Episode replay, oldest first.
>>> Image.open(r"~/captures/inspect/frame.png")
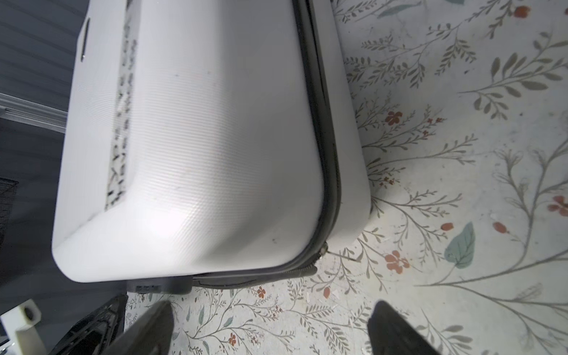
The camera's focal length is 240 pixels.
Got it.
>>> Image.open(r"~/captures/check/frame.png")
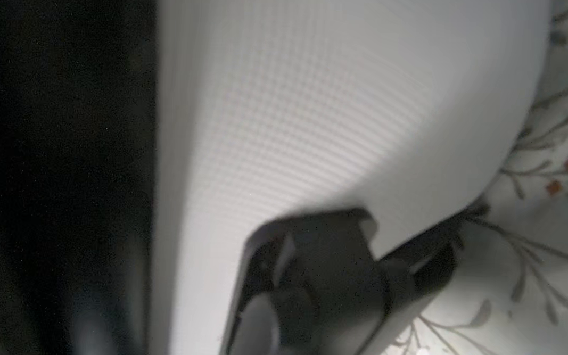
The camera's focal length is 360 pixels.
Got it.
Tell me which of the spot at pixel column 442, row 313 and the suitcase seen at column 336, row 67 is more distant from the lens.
The spot at pixel column 442, row 313
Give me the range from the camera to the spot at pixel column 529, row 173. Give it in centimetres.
Approx. 8.9 centimetres
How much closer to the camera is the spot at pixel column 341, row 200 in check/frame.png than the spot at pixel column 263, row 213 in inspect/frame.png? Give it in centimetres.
5.2 centimetres
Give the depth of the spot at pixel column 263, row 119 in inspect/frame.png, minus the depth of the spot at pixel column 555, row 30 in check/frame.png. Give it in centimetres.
3.1 centimetres
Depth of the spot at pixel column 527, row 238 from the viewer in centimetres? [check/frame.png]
Approx. 8.9 centimetres
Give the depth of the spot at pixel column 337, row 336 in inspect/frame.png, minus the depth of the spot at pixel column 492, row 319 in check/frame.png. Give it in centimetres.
14.9 centimetres
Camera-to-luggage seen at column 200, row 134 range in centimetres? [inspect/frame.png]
Approx. 9.8 centimetres
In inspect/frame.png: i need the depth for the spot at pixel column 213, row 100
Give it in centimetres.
Approx. 10.2 centimetres
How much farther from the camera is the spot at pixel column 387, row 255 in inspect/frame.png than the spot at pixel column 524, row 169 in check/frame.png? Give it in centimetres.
13.8 centimetres
